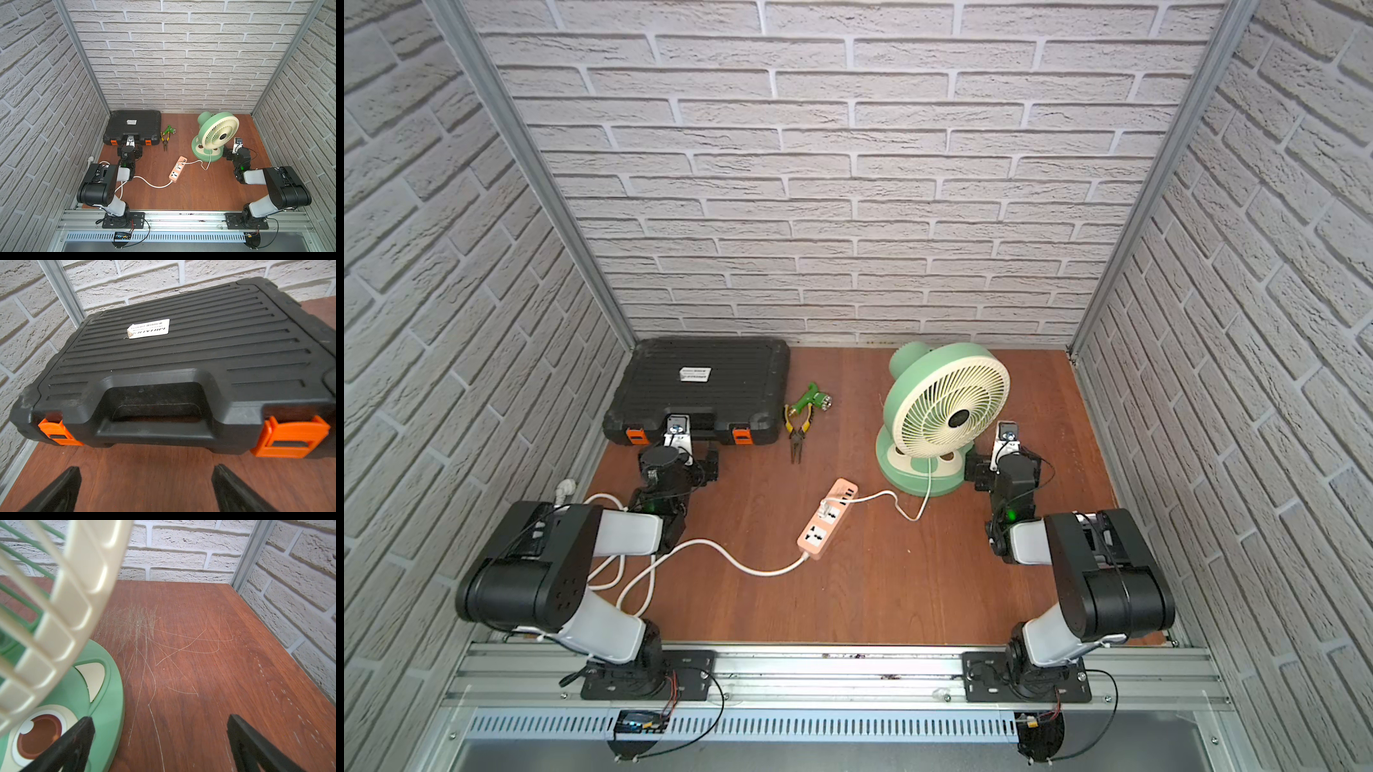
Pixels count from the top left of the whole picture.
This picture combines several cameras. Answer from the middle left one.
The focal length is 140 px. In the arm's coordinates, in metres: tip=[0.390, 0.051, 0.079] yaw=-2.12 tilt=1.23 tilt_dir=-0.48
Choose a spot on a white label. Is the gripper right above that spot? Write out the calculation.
White label: at (149, 328)
Going straight down, the gripper lands at: (162, 489)
Gap right in the picture ≈ 0.004 m
Gap up in the picture ≈ 0.178 m
Picture right, in the arm's axes = (cos(yaw), sin(yaw)) = (cos(-2.12), sin(-2.12)) = (-0.522, -0.853)
Picture up, in the arm's axes = (-sin(yaw), cos(yaw)) = (0.853, -0.522)
Move = gap right · picture right + gap up · picture up = 0.004 · (-0.522, -0.853) + 0.178 · (0.853, -0.522) = (0.150, -0.096) m
Goal = tip + move = (0.390, 0.051) + (0.150, -0.096) = (0.540, -0.045) m
Length of the move = √(0.150² + (-0.096)²) = 0.178 m
Lined up (within 0.02 m)? 0.178 ≥ 0.02, so no
